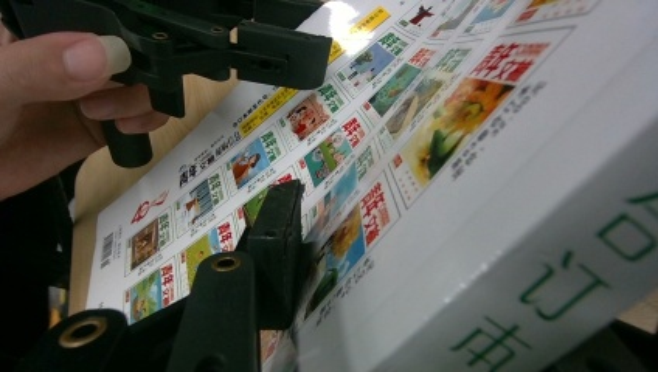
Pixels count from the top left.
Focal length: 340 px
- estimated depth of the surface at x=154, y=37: 4.6 inches
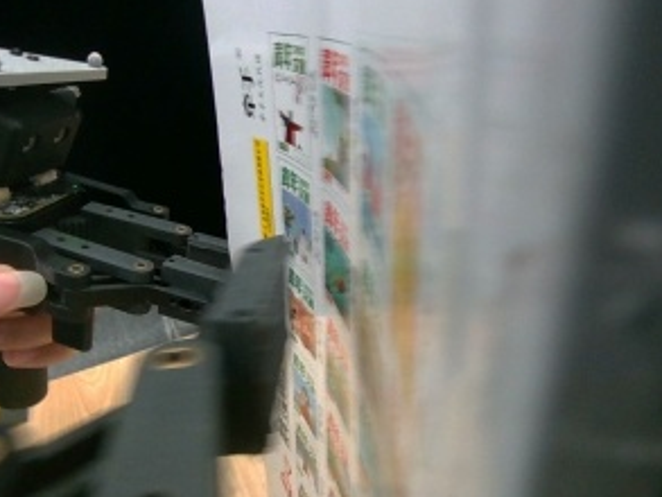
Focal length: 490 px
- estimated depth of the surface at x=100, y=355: 16.2 inches
